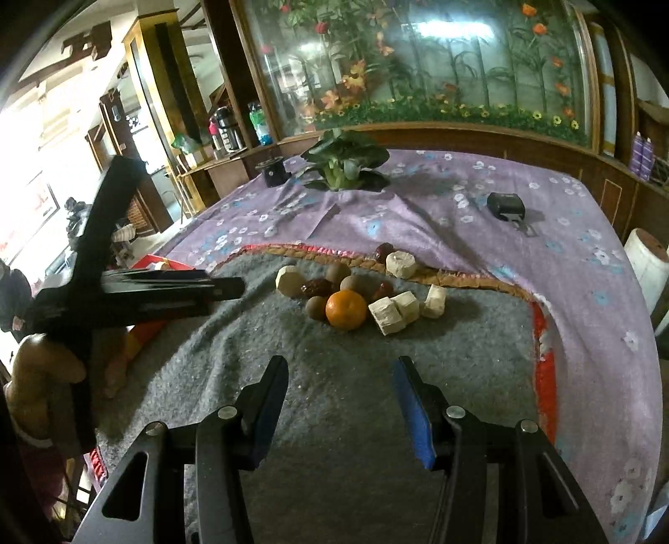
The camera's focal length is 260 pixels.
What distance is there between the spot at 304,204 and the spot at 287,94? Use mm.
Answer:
1288
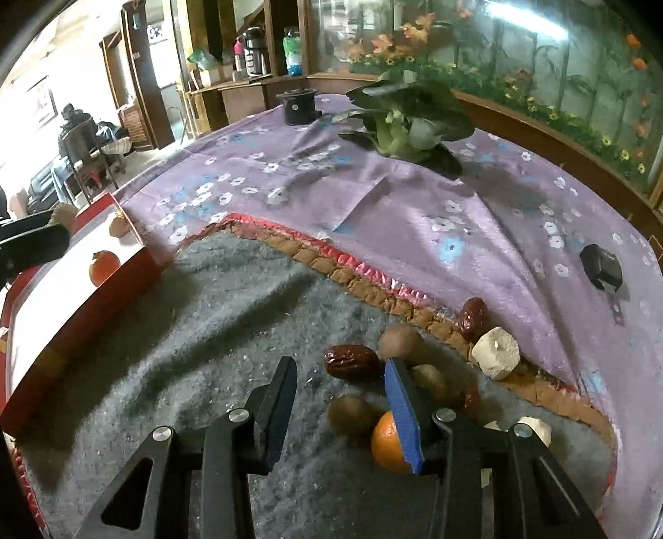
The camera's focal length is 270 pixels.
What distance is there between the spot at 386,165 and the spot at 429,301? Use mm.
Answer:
182
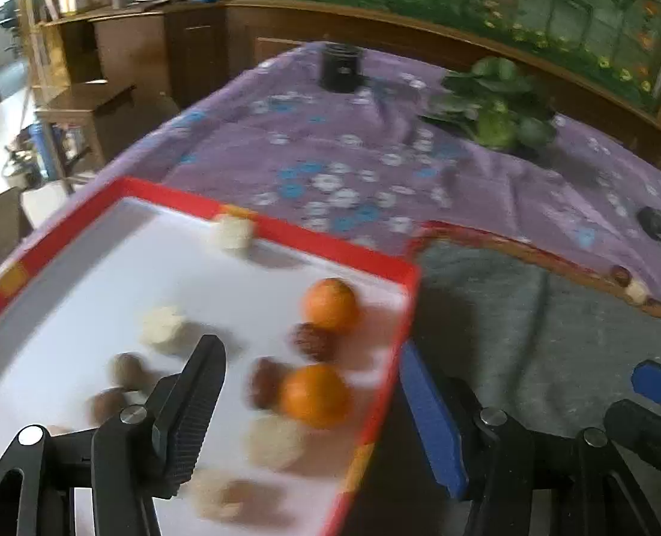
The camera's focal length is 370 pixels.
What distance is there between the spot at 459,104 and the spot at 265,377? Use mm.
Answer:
360
